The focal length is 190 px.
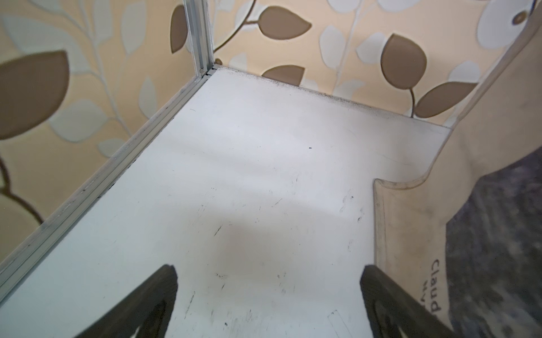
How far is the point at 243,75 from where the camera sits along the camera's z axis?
431 millimetres

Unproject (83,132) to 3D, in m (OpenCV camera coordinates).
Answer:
(-0.257, -0.048, 0.259)

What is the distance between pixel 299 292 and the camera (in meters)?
0.19

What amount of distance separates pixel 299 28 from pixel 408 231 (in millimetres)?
394

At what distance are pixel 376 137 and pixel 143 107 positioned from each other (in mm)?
438

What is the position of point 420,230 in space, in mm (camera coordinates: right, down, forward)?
(193, 74, 243)

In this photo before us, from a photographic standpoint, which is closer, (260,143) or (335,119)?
(260,143)

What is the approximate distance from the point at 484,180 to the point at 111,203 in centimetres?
36.2

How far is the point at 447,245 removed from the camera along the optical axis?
0.533 ft

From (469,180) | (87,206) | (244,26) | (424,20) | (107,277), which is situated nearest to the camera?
(469,180)

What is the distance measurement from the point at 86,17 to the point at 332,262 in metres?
0.40

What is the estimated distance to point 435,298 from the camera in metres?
0.15

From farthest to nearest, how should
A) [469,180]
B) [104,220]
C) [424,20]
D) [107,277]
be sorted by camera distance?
1. [424,20]
2. [104,220]
3. [107,277]
4. [469,180]

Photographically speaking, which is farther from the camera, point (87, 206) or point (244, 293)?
point (87, 206)

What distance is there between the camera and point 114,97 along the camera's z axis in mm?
287

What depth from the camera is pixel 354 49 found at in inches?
15.25

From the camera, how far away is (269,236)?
0.736 feet

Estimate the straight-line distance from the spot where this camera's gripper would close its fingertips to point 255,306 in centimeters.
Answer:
11.6

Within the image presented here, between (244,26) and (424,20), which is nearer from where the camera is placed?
(424,20)

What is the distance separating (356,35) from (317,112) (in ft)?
0.52

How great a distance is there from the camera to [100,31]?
245 millimetres

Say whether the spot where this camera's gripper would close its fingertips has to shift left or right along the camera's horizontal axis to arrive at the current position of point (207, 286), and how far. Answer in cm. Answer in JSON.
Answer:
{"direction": "left", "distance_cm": 6.3}

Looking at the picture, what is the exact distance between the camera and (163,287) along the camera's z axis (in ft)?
0.27

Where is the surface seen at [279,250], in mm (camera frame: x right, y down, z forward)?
(10, 87, 216)

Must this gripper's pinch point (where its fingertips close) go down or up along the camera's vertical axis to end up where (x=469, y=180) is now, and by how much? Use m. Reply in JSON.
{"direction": "up", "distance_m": 0.042}

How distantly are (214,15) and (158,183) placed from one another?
0.37 metres

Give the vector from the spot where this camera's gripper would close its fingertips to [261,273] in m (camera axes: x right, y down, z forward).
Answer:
(-0.009, 0.052, 0.106)
